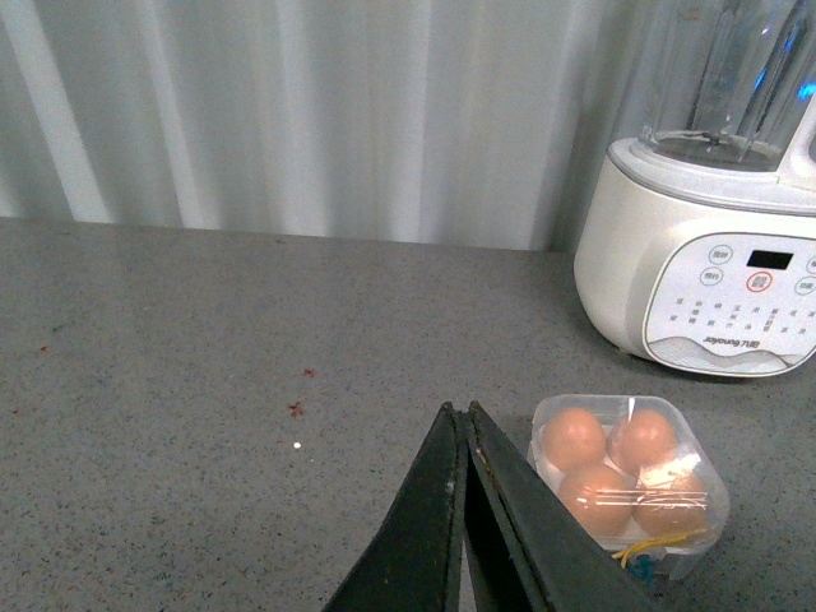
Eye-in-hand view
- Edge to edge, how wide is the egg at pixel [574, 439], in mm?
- The egg at pixel [574, 439] is roughly 41 millimetres across.
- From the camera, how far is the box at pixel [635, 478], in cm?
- The distance from the camera to the box at pixel [635, 478] is 30.4 centimetres.
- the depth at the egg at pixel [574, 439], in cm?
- In camera coordinates, the egg at pixel [574, 439] has a depth of 32.4 centimetres.
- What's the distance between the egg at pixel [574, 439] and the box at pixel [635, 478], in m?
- Measured point to point, the egg at pixel [574, 439] and the box at pixel [635, 478] are 0.041 metres apart.
